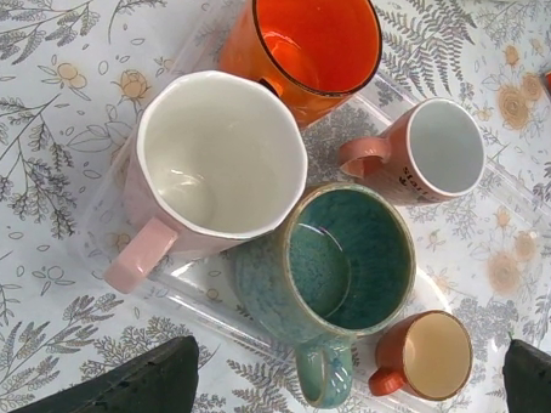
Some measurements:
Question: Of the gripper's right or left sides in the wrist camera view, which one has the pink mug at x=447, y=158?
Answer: right

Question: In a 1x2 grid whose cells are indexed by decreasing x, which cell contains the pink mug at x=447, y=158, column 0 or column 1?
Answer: column 0

